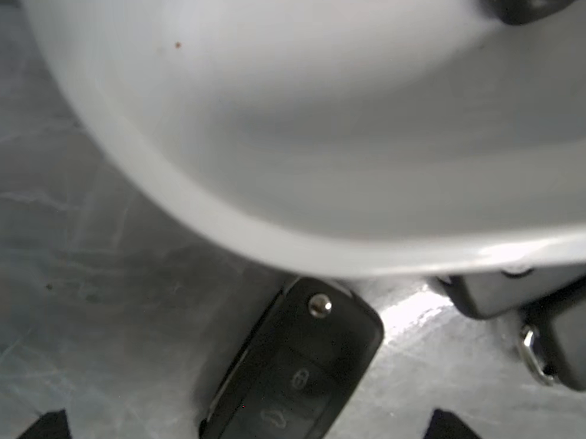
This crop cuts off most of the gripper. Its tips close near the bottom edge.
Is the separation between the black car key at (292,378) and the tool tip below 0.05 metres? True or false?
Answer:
true
